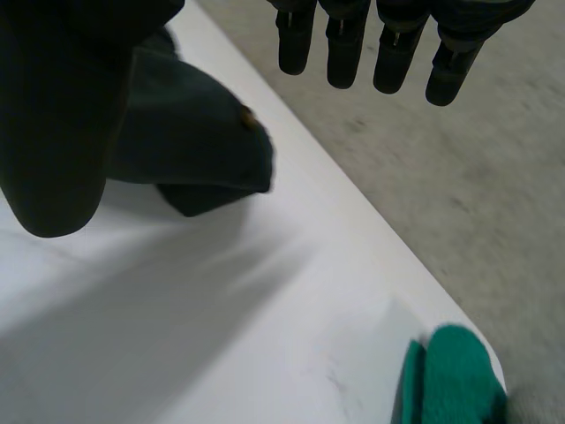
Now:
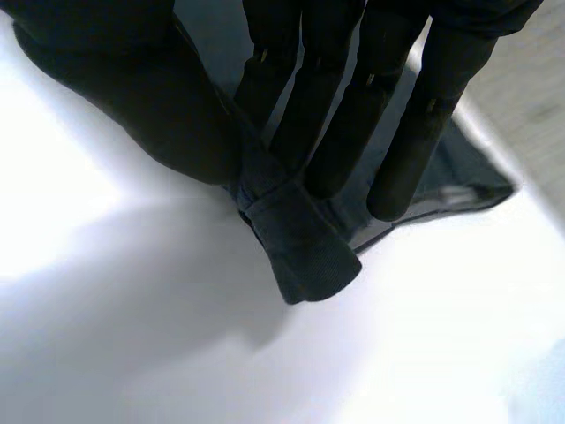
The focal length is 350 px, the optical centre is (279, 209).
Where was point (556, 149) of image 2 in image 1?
[371, 155]
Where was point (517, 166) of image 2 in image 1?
[345, 172]
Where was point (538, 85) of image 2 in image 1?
[349, 101]
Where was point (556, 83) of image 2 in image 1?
[361, 100]
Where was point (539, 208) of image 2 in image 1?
[366, 206]
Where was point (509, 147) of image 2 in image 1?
[337, 156]
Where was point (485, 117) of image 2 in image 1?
[314, 131]
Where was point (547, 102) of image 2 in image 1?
[358, 115]
